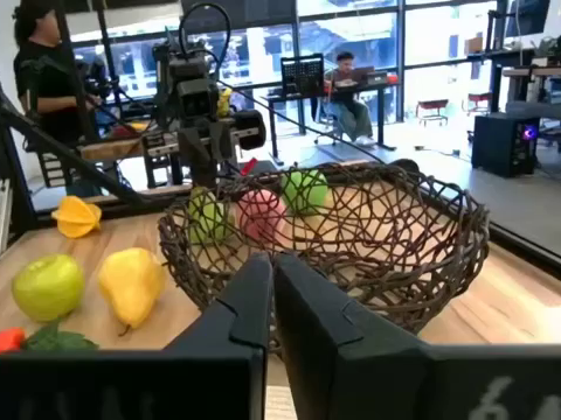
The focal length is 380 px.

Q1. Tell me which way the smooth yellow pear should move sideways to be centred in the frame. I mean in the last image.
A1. right

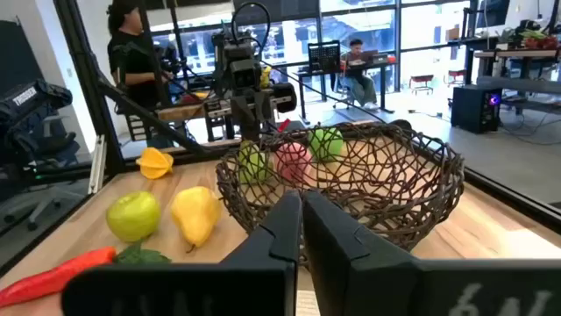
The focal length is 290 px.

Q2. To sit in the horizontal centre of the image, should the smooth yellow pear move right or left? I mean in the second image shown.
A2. right

